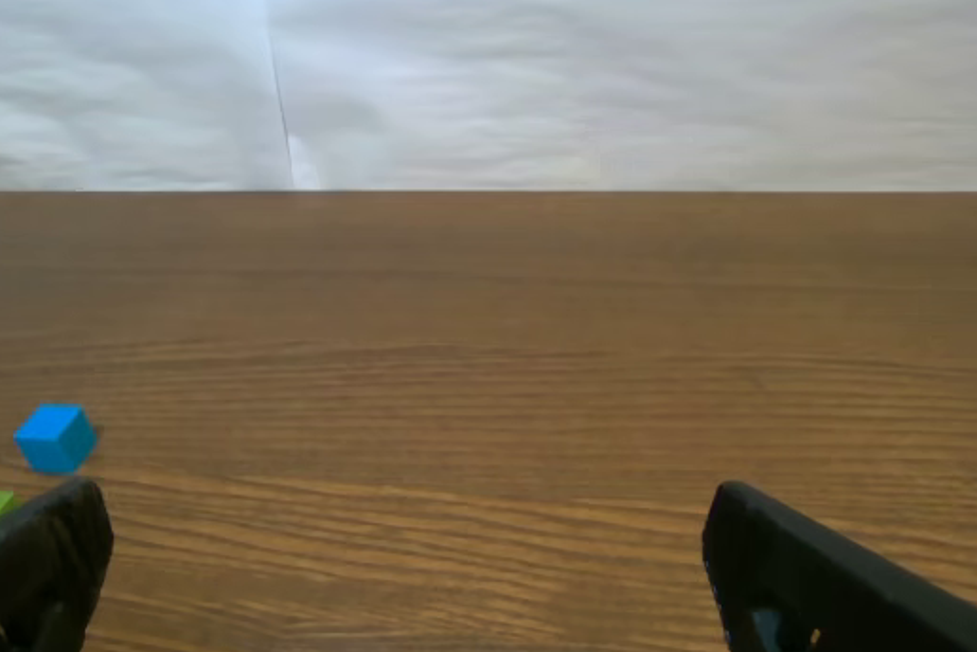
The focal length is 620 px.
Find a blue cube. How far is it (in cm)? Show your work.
Location: (55, 436)
Edges: (32, 467), (83, 408)
Apparent size = sqrt((83 - 32)^2 + (467 - 408)^2) = 78 px
Physical size ≈ 4.2 cm
Depth = focal length * physical size / apparent size = 620 * 4.2 / 78 = 33.4 cm
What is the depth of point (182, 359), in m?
0.43
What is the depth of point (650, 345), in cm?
40.5
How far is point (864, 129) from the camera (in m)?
0.54
